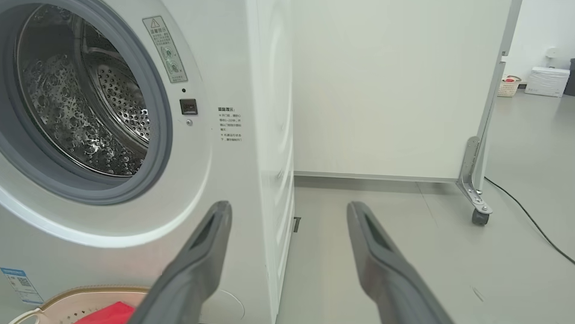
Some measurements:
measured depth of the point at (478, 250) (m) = 0.775
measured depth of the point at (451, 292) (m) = 0.641
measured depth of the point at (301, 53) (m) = 0.890
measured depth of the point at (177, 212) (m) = 0.447
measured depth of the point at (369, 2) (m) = 0.817
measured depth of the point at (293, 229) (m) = 0.868
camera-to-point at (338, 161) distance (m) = 1.015
